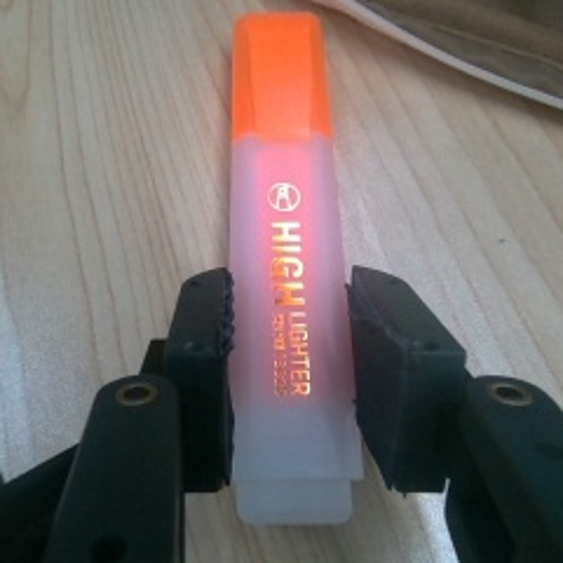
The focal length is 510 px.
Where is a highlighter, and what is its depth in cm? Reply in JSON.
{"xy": [296, 437], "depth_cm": 8.0}
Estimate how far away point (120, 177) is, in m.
0.133
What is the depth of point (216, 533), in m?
0.100
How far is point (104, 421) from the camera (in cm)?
6.3
